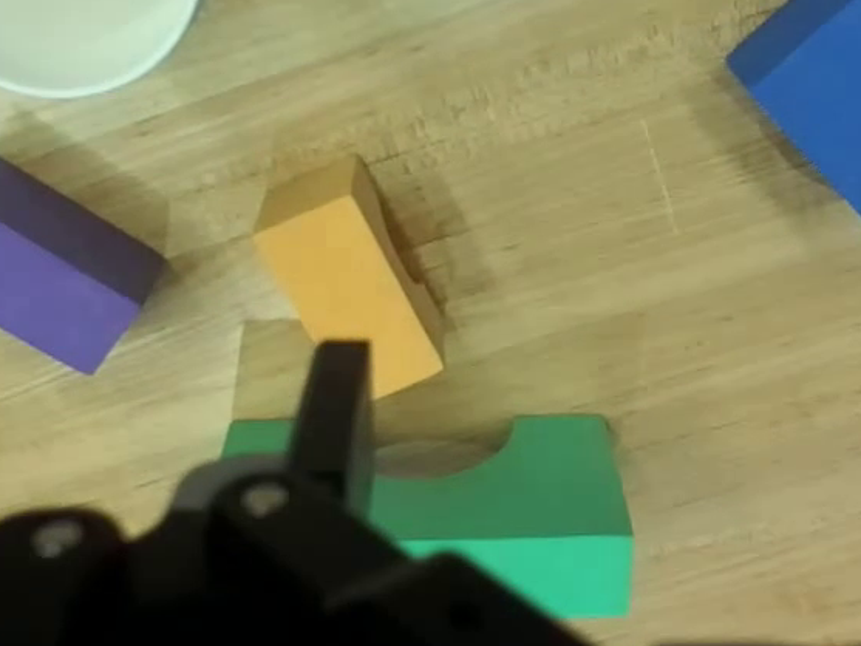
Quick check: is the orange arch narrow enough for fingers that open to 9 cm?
yes
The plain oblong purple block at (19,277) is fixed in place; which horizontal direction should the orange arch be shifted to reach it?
left
